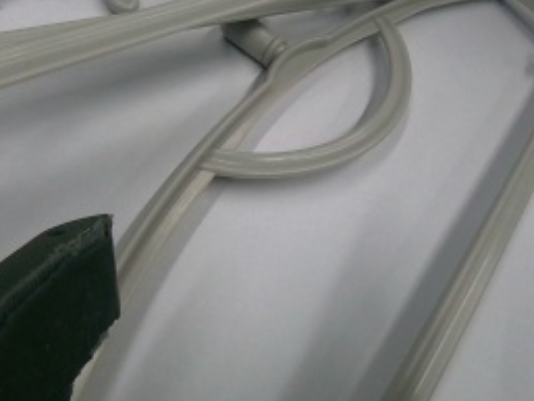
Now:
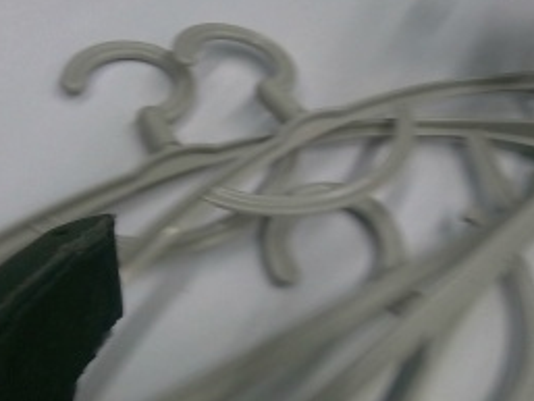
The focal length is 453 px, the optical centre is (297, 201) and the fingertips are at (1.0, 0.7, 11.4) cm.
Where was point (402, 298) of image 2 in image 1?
[244, 21]
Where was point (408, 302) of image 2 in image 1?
[252, 29]
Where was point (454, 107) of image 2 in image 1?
out of view
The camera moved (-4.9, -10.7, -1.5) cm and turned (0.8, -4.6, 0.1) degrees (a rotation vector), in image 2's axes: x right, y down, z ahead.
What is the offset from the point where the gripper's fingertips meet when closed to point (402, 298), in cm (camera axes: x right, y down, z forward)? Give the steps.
Match in image 1: (244, 21)
Lens distortion: small
Corrected for the turn = (244, 21) rotated by (-0.8, 4.6, -0.1) degrees = (280, 29)
Parallax in y = 29 - 298 = -269 px
Pixels from centre = 29 - 201 = -172 px
Depth = (focal length * move down - pixels from centre * move ahead) / parallax = (453 * (-10.7) - (-172) * (-1.5)) / (-269) = (-4847.1 - 258) / (-269) = -5105.1 / (-269) = 19.0 cm
Right of the camera = (x - centre x) * depth / focal length = (402 - 297) * 19.0 / 453 = 4.4 cm
Down from the camera = (y - centre y) * depth / focal length = (298 - 201) * 19.0 / 453 = 4.1 cm
Offset = (right, down, depth) - fingertips = (4.4, 4.1, 19.0) - (1.0, 0.7, 11.4) = (3.4, 3.4, 7.6) cm
Between the fingers? no
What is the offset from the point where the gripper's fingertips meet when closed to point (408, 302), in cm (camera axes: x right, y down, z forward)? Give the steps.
Match in image 1: (252, 29)
Lens distortion: small
Corrected for the turn = (252, 29) rotated by (-0.8, 4.6, -0.1) degrees = (288, 37)
Parallax in y = 37 - 302 = -265 px
Pixels from centre = 37 - 201 = -164 px
Depth = (focal length * move down - pixels from centre * move ahead) / parallax = (453 * (-10.7) - (-164) * (-1.5)) / (-265) = (-4847.1 - 246) / (-265) = -5093.1 / (-265) = 19.2 cm
Right of the camera = (x - centre x) * depth / focal length = (408 - 297) * 19.2 / 453 = 4.7 cm
Down from the camera = (y - centre y) * depth / focal length = (302 - 201) * 19.2 / 453 = 4.3 cm
Offset = (right, down, depth) - fingertips = (4.7, 4.3, 19.2) - (1.0, 0.7, 11.4) = (3.7, 3.6, 7.8) cm
Between the fingers? no
